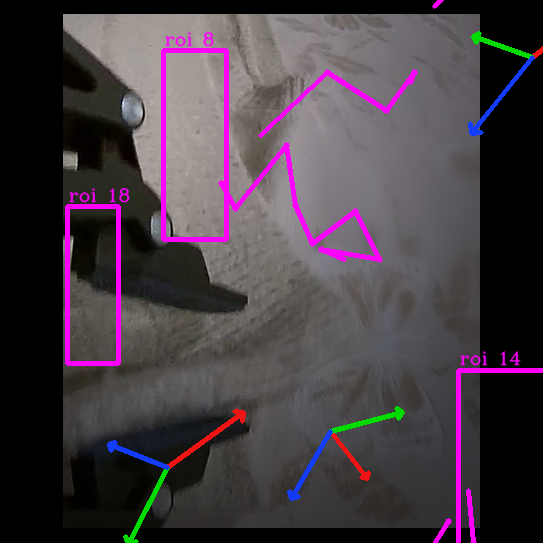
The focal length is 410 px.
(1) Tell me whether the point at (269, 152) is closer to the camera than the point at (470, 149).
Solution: Yep
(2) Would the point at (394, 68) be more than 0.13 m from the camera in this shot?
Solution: Yep
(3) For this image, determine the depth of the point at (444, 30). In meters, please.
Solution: 0.429
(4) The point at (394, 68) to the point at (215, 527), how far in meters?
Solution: 0.358
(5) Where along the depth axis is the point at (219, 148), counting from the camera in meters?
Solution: 0.184
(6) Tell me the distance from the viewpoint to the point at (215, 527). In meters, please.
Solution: 0.131
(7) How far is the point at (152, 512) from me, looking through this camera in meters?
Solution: 0.069
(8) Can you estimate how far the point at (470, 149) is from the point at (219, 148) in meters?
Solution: 0.236
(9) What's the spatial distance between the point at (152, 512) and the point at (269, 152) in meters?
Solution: 0.165
